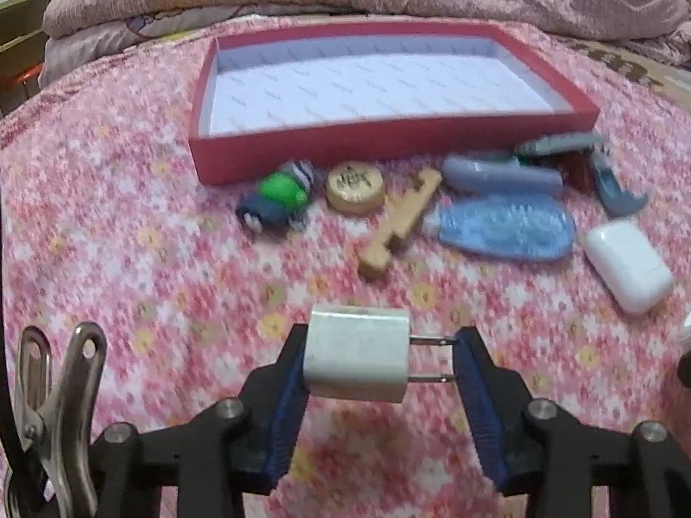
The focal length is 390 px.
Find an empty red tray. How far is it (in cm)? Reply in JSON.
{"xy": [398, 140], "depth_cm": 21.7}
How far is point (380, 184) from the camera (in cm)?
20.0
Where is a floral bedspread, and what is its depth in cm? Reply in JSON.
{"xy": [145, 259], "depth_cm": 17.0}
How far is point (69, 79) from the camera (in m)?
0.345
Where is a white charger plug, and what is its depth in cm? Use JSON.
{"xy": [357, 352], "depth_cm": 9.9}
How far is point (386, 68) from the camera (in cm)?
31.6
